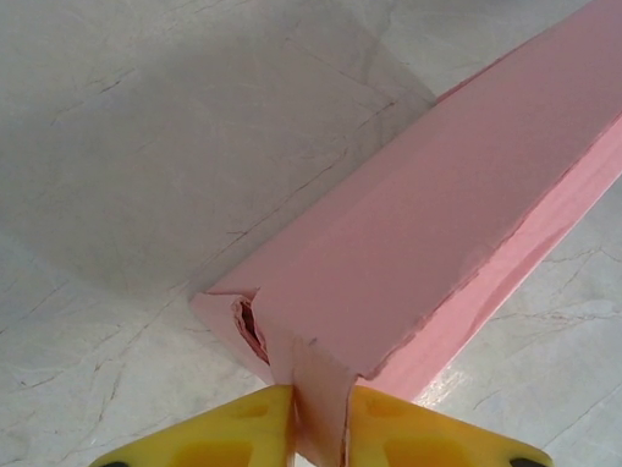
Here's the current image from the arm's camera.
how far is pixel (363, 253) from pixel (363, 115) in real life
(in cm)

15

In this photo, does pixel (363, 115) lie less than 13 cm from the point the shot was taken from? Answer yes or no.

No

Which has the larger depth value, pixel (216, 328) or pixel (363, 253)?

pixel (216, 328)

